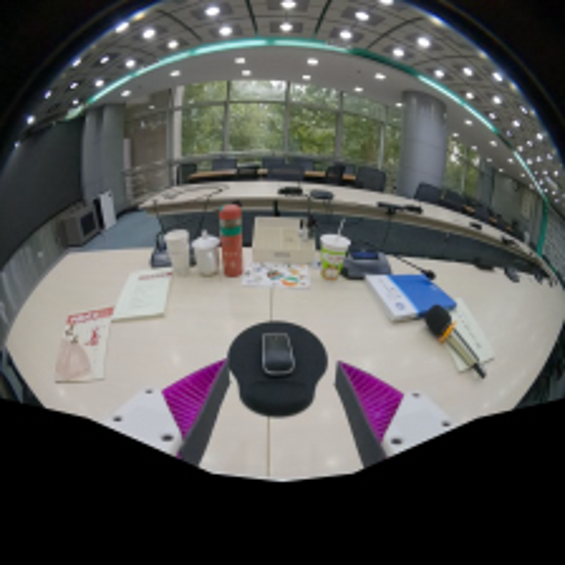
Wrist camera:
Give an estimate of the distance between the spot at <457, 215> and the spot at <127, 349>. Use meters. A rough figure will do.
Taking depth into account, the spot at <457, 215> and the spot at <127, 349> are 3.5 metres apart.
Give an estimate of the distance between the spot at <319, 152> and the spot at <311, 339>. Use meters. A rough figure will do.
Taking depth into account, the spot at <319, 152> and the spot at <311, 339> are 5.4 metres apart.
Give an estimate of the distance between the spot at <155, 132> and the spot at <117, 203>. Use meters. A rough figure will do.
Taking depth into account, the spot at <155, 132> and the spot at <117, 203> are 1.9 metres apart.
